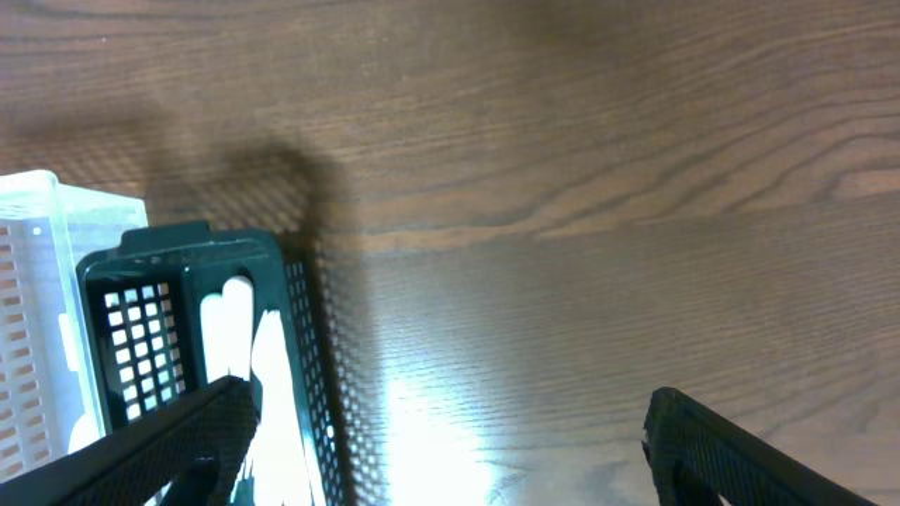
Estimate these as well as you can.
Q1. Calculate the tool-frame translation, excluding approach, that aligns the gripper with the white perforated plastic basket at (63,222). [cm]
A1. Left: 22.9cm, down: 2.5cm

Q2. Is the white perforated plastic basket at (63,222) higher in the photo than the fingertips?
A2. Yes

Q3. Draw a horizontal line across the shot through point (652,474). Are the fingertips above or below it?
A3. Above

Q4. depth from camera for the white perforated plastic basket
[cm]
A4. 26.9cm

